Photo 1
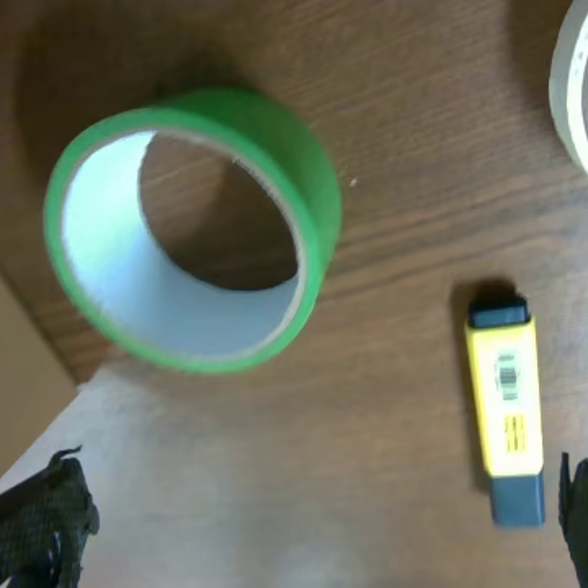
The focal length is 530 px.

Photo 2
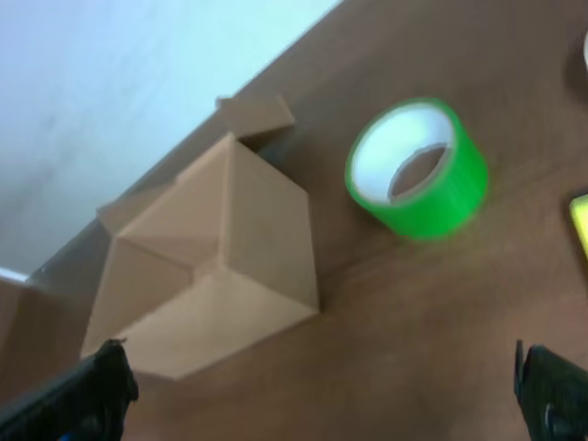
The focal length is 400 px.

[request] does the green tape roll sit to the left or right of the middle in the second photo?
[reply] right
